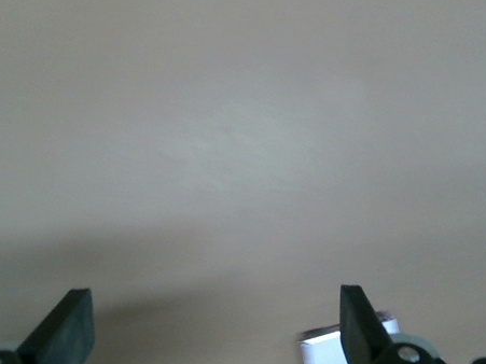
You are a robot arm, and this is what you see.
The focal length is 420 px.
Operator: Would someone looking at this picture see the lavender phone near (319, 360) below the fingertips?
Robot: yes
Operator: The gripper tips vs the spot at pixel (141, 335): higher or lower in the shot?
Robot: higher
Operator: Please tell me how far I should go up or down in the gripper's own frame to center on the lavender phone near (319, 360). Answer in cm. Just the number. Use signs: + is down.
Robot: 12.8
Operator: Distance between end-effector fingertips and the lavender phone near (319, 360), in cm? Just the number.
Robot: 21.1
